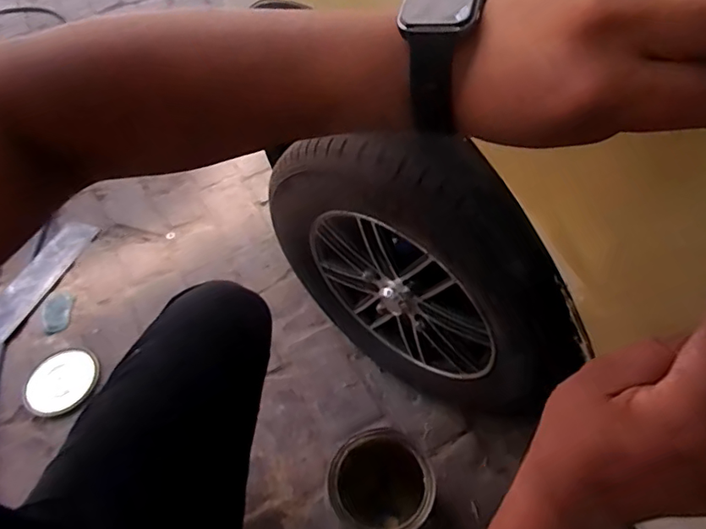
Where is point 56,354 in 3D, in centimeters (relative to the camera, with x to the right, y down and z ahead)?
(-62.0, 18.8, 108.8)

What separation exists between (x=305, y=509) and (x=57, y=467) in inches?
18.63

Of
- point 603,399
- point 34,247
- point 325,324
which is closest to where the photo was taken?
point 603,399

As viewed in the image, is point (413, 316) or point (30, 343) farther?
point (30, 343)

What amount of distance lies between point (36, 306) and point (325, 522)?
31.91 inches

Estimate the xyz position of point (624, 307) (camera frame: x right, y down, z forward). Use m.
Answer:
(0.201, 0.032, 0.394)

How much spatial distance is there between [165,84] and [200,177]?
1184 mm

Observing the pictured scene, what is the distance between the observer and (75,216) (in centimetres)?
136.9

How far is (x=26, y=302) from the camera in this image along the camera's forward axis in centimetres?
118.9

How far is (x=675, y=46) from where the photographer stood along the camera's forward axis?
19.3 cm

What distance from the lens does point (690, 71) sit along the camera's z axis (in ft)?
0.641

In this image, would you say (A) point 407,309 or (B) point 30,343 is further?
(B) point 30,343

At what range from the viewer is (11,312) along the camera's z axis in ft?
3.838

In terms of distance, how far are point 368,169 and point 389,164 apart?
3.5 centimetres

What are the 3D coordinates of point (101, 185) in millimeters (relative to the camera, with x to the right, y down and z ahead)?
(-681, -214, 1416)

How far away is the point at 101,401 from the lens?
1.938 ft

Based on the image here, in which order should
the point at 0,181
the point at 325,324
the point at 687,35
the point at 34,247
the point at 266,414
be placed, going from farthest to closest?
1. the point at 34,247
2. the point at 325,324
3. the point at 266,414
4. the point at 0,181
5. the point at 687,35

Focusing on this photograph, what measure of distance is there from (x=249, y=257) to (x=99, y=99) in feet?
3.072

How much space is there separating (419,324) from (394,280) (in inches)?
3.44

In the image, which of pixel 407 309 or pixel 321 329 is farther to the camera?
pixel 321 329

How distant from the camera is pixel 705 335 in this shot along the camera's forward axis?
0.773ft

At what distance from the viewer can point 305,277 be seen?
3.145 ft

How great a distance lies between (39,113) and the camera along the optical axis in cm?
28.8
